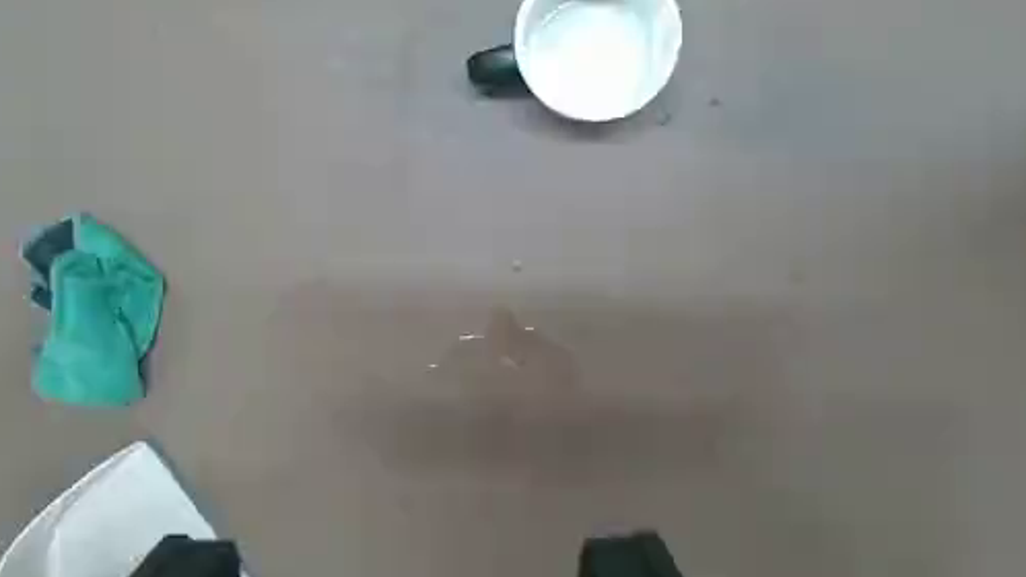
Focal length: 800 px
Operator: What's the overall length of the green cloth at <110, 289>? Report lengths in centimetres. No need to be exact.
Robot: 12 cm
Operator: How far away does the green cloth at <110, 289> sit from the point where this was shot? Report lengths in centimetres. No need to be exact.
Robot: 56 cm
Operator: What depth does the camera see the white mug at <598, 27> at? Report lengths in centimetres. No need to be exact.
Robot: 52 cm
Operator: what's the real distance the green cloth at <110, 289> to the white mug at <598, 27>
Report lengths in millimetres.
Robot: 379 mm
